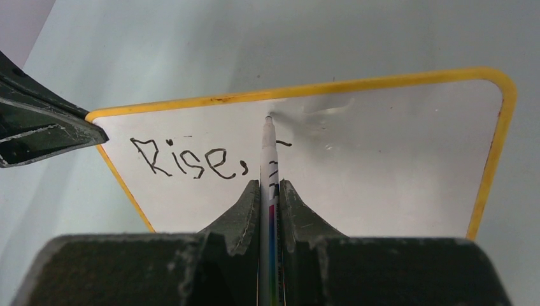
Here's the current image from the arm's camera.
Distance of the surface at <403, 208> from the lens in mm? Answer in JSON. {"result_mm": 198}
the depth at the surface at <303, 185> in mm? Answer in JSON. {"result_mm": 208}
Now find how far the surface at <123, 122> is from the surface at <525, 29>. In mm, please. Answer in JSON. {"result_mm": 418}
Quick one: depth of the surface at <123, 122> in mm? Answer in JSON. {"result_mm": 215}
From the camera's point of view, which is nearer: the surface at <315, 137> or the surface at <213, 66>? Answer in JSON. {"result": "surface at <315, 137>"}
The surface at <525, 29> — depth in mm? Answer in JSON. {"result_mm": 298}
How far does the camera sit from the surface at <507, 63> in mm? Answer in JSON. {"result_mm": 295}
